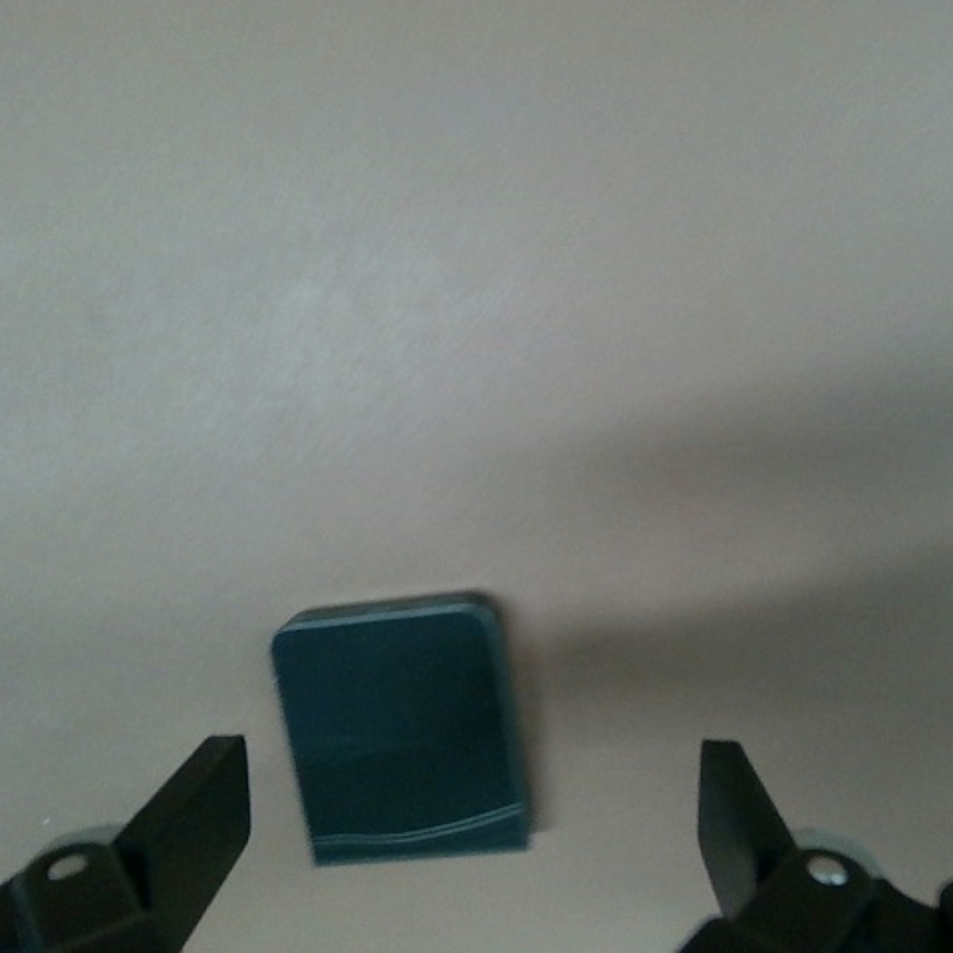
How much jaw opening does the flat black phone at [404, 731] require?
Approximately 7.2 centimetres.
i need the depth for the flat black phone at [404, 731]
Approximately 23.9 centimetres.
